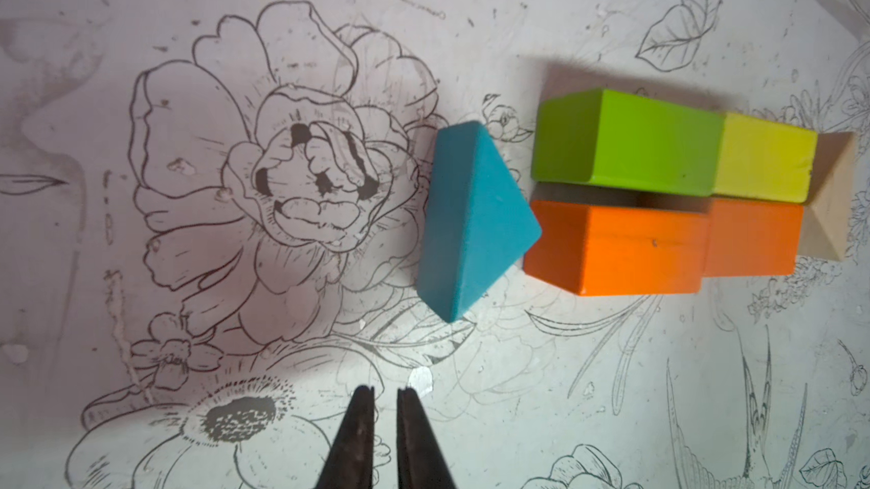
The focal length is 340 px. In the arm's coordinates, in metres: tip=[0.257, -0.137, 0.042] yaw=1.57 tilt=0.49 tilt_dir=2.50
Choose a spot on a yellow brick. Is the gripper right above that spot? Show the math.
Yellow brick: pixel (767, 151)
Spot straight below the gripper: (360, 350)
Gap right in the picture ≈ 0.162 m
Gap up in the picture ≈ 0.069 m
Picture right, in the arm's axes = (cos(yaw), sin(yaw)) = (cos(1.57), sin(1.57)) = (0.001, 1.000)
Picture up, in the arm's axes = (-sin(yaw), cos(yaw)) = (-1.000, 0.001)
Move = gap right × picture right + gap up × picture up = 0.162 × (0.001, 1.000) + 0.069 × (-1.000, 0.001) = (-0.069, 0.162) m
Target = tip + move = (0.257, -0.137) + (-0.069, 0.162) = (0.188, 0.025) m
Length of the move = √((-0.069)² + 0.162²) = 0.176 m
Lined up (within 0.02 m)? 0.176 ≥ 0.02, so no
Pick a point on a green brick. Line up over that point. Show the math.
Green brick: pixel (610, 138)
Spot straight below the gripper: (360, 350)
Gap right in the picture ≈ 0.078 m
Gap up in the picture ≈ 0.071 m
Picture right, in the arm's axes = (cos(yaw), sin(yaw)) = (cos(1.57), sin(1.57)) = (0.001, 1.000)
Picture up, in the arm's axes = (-sin(yaw), cos(yaw)) = (-1.000, 0.001)
Move = gap right × picture right + gap up × picture up = 0.078 × (0.001, 1.000) + 0.071 × (-1.000, 0.001) = (-0.071, 0.078) m
Target = tip + move = (0.257, -0.137) + (-0.071, 0.078) = (0.186, -0.059) m
Length of the move = √((-0.071)² + 0.078²) = 0.105 m
Lined up to begin with (within 0.02 m)? 0.105 ≥ 0.02, so no
